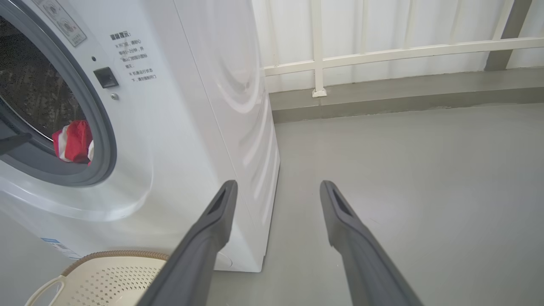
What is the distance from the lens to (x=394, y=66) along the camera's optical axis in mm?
1022

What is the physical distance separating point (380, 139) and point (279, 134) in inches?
16.72

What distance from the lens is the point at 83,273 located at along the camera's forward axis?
0.425m

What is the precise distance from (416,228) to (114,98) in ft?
2.066

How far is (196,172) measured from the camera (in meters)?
0.274

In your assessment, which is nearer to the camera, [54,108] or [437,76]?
[54,108]

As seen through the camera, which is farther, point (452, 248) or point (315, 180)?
point (315, 180)

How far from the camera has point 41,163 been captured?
36.1cm

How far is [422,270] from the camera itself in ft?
1.375

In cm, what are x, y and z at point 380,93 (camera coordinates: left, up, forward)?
(-50.1, 35.9, 96.1)

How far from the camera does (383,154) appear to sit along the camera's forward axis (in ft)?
2.403

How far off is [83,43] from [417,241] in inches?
25.82

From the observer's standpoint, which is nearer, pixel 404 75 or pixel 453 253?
pixel 453 253

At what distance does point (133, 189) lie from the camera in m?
0.340

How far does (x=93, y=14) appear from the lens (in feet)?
0.555

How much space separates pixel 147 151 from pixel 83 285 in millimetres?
393

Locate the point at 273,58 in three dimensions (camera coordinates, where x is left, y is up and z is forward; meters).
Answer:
(-0.004, 0.550, 1.014)

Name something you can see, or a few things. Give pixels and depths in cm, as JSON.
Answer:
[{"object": "white railing", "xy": [382, 55], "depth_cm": 91.6}]
